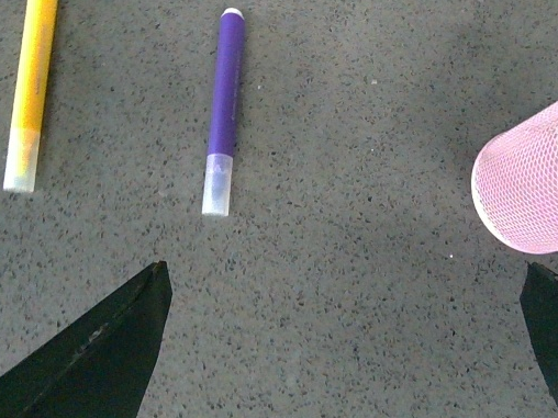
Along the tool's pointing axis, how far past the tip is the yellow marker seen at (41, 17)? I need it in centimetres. ~20.2 cm.
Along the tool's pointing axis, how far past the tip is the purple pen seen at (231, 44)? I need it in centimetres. ~20.1 cm.
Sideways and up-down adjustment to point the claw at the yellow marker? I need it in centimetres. Left by 16.7 cm and up by 2.8 cm.
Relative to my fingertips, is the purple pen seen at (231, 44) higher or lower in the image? Higher.
